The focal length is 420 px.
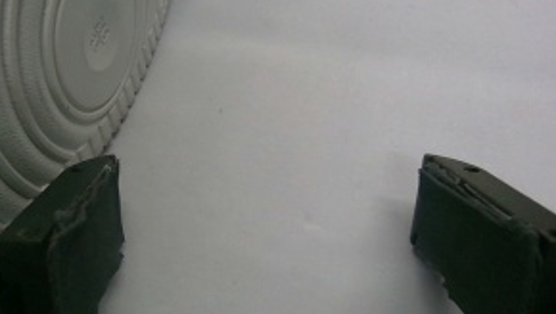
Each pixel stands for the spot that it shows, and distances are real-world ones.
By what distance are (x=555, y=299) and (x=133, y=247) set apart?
0.280ft

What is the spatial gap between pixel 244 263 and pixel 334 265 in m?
0.022

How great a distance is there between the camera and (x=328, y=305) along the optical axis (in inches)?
3.95

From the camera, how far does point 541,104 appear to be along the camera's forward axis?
13.6 cm

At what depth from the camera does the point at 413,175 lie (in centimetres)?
12.0

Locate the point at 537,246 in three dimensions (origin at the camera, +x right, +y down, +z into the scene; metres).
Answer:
(0.038, 0.013, 0.065)

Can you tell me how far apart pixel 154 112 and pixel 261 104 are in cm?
3.3

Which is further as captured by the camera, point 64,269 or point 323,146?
point 323,146

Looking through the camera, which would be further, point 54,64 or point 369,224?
point 369,224

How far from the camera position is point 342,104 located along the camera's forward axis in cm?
13.0

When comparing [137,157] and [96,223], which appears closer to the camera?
[96,223]

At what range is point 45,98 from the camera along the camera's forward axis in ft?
0.273

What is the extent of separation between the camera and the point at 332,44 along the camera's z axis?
14.2 centimetres

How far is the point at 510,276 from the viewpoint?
6.9cm

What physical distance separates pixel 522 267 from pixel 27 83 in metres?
0.092

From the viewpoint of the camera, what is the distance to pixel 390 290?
103 mm

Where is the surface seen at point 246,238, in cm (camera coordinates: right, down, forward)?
(-0.8, 2.1, 10.6)

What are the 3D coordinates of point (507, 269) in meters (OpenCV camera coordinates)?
(0.036, 0.018, 0.070)

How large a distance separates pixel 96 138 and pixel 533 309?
0.099 metres

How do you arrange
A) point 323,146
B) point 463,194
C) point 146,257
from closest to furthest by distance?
1. point 463,194
2. point 146,257
3. point 323,146

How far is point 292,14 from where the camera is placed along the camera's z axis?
5.80 inches

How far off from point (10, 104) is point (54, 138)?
1.1cm

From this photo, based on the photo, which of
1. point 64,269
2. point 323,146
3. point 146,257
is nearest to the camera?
point 64,269
